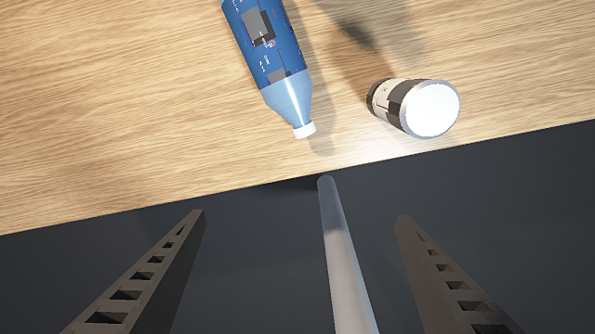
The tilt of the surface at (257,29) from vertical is 87°.
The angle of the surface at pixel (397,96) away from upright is 0°.
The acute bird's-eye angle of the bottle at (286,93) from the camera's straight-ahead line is 27°.
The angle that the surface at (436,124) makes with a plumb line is 90°.
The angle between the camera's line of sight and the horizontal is 70°.
